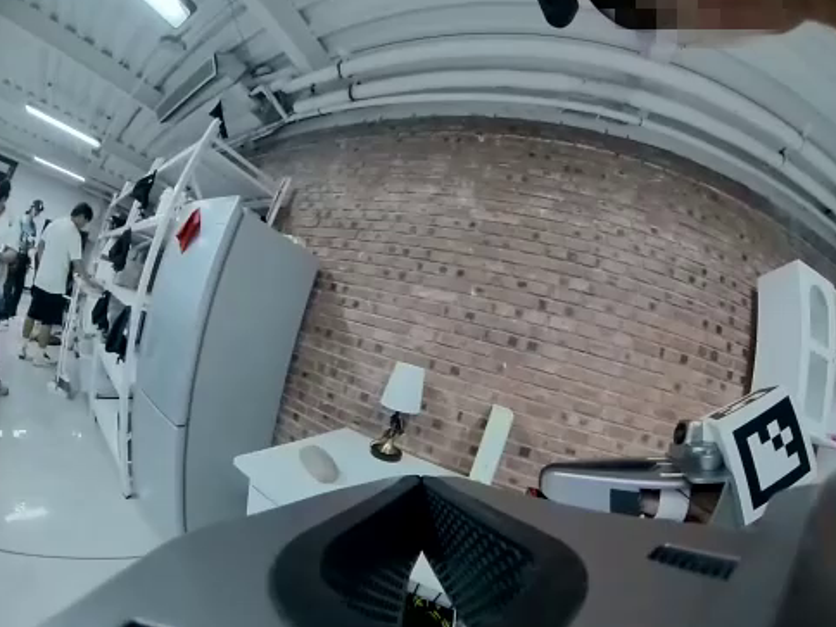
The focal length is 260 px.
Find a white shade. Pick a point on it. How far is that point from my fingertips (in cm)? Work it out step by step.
Where the fingertips would meet: pixel (445, 467), depth ≈ 11.0 cm
White shade: pixel (405, 386), depth ≈ 96.7 cm
Ahead = object depth - fingertip depth = 96.7 - 11.0 = 85.7 cm
Right of the fingertips ≈ -9.1 cm
Down from the fingertips ≈ 9.3 cm
Straight-line distance = √(ahead² + right² + down²) = √(85.7² + (-9.1)² + 9.3²) = 86.7 cm
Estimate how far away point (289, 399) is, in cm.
129.3
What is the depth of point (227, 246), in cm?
75.8
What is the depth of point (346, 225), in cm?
131.8
